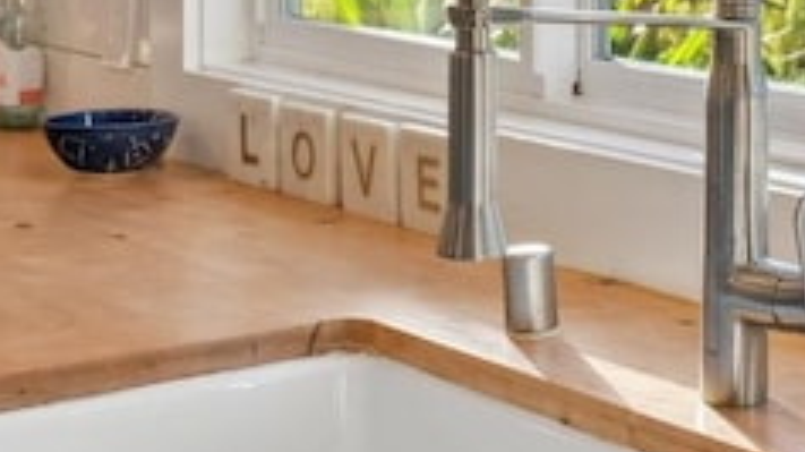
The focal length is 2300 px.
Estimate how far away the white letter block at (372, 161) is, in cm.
234.8
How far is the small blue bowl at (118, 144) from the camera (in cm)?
254.9
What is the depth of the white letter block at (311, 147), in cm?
243.8
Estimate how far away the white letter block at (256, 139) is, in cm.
253.5
